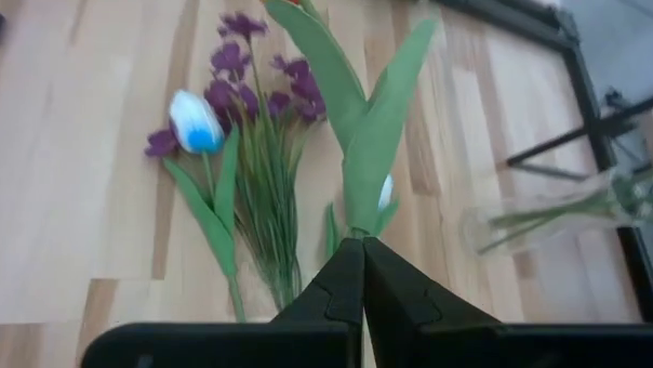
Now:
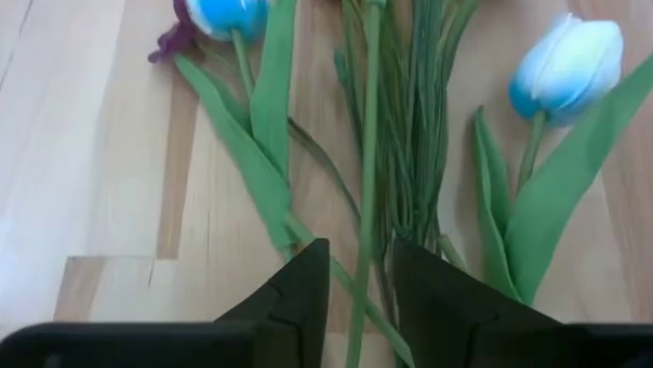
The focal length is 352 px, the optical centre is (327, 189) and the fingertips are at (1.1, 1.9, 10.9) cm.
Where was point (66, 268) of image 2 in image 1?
[90, 286]
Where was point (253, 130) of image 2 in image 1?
[215, 209]
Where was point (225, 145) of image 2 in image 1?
[193, 214]
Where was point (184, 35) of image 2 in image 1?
[171, 144]
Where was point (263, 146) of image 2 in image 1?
[221, 219]
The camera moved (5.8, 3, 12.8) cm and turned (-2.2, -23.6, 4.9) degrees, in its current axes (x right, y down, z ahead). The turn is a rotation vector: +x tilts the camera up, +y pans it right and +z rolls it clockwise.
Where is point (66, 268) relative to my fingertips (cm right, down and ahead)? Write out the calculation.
In image 1: (90, 286)
Lens distortion: small
Corrected for the turn = (90, 286) rotated by (2.2, 23.6, -4.9) degrees = (270, 269)
Parallax in x = 270 - 66 = 204 px
Pixels from centre = 270 - 327 = -57 px
Depth = (focal length * move right - pixels from centre * move ahead) / parallax = (352 * 5.8 - (-57) * 12.8) / 204 = (2041.6 - (-729.6)) / 204 = 2771.2 / 204 = 13.6 cm
Right of the camera = (x - centre x) * depth / focal length = (66 - 327) * 13.6 / 352 = -10.1 cm
Down from the camera = (y - centre y) * depth / focal length = (268 - 189) * 13.6 / 352 = 3.1 cm
Offset = (right, down, depth) - fingertips = (-10.1, 3.1, 13.6) - (1.1, 1.9, 10.9) = (-11.2, 1.2, 2.7) cm
Is that point where the fingertips would close? no
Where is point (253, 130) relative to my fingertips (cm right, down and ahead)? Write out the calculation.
In image 1: (215, 209)
Lens distortion: small
Corrected for the turn = (215, 209) rotated by (2.2, 23.6, -4.9) degrees = (365, 198)
Parallax in x = 365 - 253 = 112 px
Pixels from centre = 365 - 327 = 38 px
Depth = (focal length * move right - pixels from centre * move ahead) / parallax = (352 * 5.8 - 38 * 12.8) / 112 = (2041.6 - 486.4) / 112 = 1555.2 / 112 = 13.9 cm
Right of the camera = (x - centre x) * depth / focal length = (253 - 327) * 13.9 / 352 = -2.9 cm
Down from the camera = (y - centre y) * depth / focal length = (130 - 189) * 13.9 / 352 = -2.3 cm
Offset = (right, down, depth) - fingertips = (-2.9, -2.3, 13.9) - (1.1, 1.9, 10.9) = (-4.0, -4.2, 3.0) cm
Is that point where the fingertips would close? no
